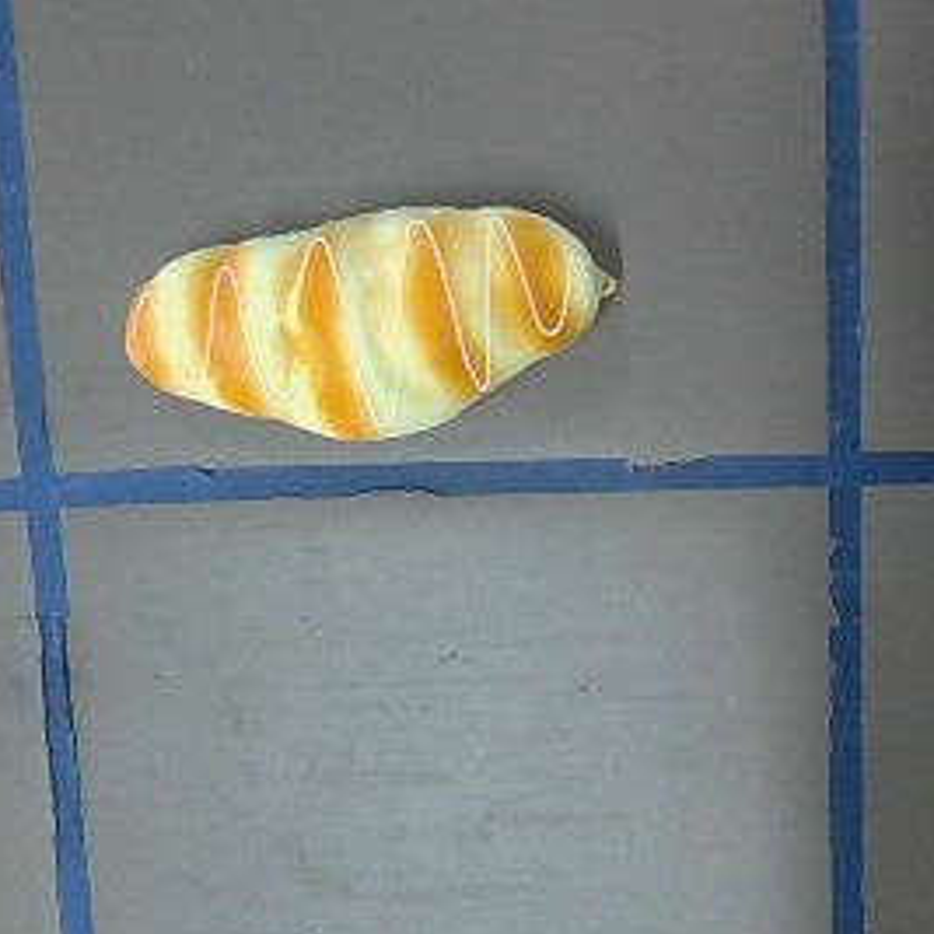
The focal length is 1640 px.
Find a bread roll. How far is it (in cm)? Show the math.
Position in the image: (365, 323)
Endpoints: (146, 377), (610, 276)
Size in pixels = √((610 - 146)² + (377 - 276)²) = 475 px
Real size ≈ 13.4 cm
Distance = focal length × real size / size in pixels = 1640 × 13.4 / 475 = 46.3 cm
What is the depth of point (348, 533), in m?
0.492
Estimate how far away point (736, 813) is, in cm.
50.3
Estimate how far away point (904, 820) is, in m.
0.501
